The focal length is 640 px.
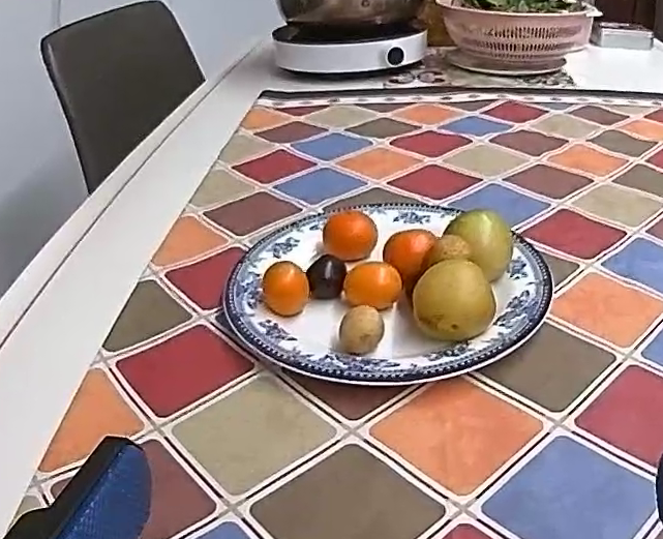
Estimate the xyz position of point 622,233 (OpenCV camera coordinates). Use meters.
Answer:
(0.236, -0.030, 0.481)

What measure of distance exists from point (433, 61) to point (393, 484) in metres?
0.865

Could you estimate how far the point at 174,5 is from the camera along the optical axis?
198.5 centimetres

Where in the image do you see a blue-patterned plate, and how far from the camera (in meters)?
[519,317], 0.381 meters

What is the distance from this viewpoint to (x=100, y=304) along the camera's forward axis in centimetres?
45.2

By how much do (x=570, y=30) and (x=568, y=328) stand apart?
63.8cm

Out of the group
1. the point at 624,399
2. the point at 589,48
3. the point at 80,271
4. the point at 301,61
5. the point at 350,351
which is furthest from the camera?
the point at 589,48

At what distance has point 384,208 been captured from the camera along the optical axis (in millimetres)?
521

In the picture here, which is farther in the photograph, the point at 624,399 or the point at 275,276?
the point at 275,276

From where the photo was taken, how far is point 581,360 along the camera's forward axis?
14.06 inches

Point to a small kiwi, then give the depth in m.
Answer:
[360, 328], 0.370 m

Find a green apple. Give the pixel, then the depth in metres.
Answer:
(480, 241), 0.411 metres

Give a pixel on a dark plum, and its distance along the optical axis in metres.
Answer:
[326, 275], 0.421 metres

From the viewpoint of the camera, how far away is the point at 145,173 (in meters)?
0.668

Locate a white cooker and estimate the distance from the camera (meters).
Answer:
(352,11), 0.886 meters

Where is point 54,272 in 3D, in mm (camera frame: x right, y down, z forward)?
(-235, 3, 503)

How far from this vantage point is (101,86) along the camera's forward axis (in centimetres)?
94.9

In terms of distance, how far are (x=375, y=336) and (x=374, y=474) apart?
93 millimetres

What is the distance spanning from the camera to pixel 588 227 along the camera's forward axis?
0.496m

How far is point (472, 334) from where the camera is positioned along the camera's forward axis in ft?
1.207

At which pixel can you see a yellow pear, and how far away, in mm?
[455, 297], 360 mm

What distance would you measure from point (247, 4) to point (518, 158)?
166.8 centimetres

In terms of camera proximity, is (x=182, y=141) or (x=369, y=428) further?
(x=182, y=141)
